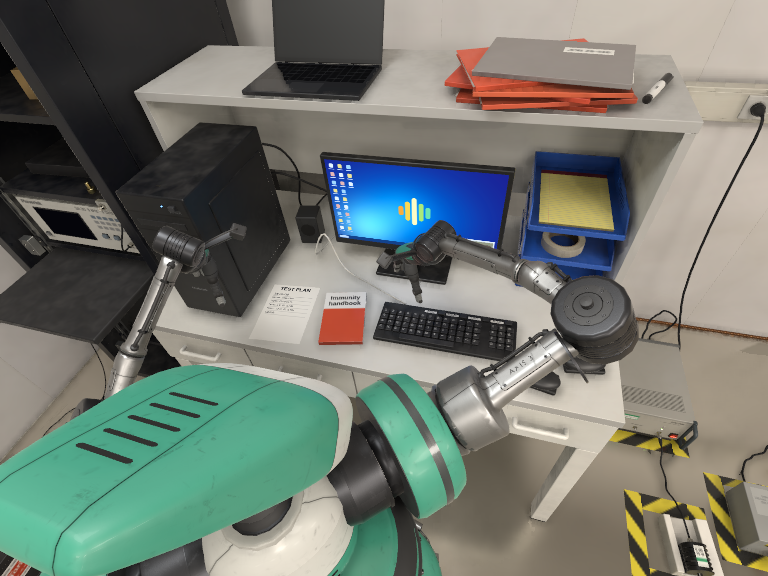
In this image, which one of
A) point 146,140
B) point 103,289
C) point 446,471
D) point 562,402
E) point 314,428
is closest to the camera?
point 314,428

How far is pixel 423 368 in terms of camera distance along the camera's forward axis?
3.478 ft

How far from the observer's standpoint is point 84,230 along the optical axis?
1367 millimetres

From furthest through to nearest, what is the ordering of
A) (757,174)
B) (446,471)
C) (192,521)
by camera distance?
(757,174), (446,471), (192,521)

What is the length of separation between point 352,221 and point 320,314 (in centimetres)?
28.9

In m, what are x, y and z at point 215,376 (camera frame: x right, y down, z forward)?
(-0.173, 0.091, 0.430)

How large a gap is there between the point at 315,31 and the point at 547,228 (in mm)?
775

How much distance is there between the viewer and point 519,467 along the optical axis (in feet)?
5.501

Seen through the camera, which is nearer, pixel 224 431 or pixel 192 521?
pixel 192 521

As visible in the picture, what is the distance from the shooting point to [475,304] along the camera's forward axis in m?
1.193

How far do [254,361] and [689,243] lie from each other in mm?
1791

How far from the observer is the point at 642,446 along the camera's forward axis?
1.700 meters

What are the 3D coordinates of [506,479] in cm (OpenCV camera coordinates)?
(48.2, 75.4, 164.9)

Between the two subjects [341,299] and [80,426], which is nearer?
[80,426]

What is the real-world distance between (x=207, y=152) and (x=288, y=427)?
0.906 m

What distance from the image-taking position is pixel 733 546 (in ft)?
4.754

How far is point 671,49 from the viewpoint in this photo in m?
1.305

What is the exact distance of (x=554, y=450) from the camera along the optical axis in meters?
1.713

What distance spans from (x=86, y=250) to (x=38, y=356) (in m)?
0.861

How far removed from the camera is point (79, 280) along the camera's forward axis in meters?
1.389

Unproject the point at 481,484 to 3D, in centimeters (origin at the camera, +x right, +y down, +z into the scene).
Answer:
(38.2, 77.1, 164.3)

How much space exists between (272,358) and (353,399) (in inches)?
33.13

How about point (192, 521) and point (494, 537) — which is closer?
point (192, 521)
